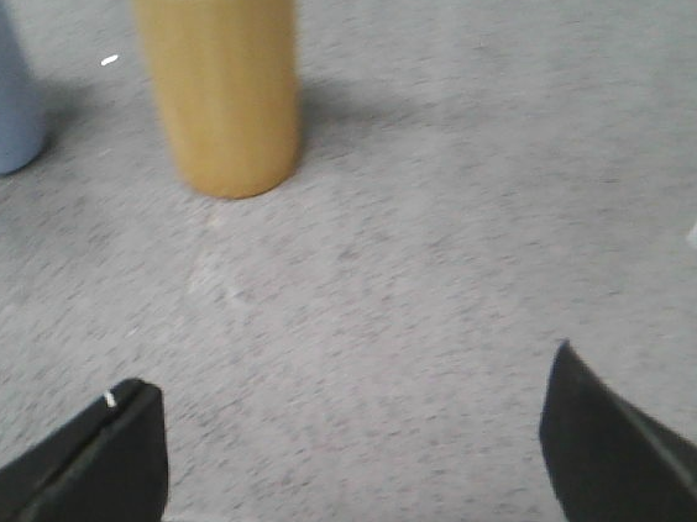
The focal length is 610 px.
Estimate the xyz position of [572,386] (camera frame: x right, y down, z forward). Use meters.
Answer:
(0.037, 0.021, 0.103)

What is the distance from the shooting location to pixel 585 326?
0.319m

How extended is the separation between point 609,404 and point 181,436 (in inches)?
9.03

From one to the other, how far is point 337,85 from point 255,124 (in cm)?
12.5

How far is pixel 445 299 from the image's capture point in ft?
1.073

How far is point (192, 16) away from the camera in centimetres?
26.4

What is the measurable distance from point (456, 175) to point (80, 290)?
228 mm

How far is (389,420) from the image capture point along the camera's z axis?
0.289 m

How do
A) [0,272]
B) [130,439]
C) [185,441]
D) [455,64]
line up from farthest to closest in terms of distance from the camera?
[455,64] > [0,272] > [185,441] > [130,439]

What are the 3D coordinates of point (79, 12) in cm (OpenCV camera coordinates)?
(-20.9, -19.4, 47.2)

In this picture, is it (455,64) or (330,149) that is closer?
(330,149)

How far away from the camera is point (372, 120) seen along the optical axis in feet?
1.335

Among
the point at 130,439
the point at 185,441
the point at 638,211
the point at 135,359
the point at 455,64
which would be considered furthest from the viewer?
the point at 455,64

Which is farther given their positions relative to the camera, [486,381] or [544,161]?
[544,161]

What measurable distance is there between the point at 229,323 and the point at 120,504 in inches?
8.78

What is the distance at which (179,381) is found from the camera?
298 mm

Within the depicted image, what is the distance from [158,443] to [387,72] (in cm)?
37.1

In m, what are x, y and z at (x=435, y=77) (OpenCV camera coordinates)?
(0.062, -0.131, 0.433)

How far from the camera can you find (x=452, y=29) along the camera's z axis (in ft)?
1.528

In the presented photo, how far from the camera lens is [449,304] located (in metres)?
0.326

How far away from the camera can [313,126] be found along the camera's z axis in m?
0.403

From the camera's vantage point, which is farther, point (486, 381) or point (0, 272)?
point (0, 272)

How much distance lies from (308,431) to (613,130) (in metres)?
0.280
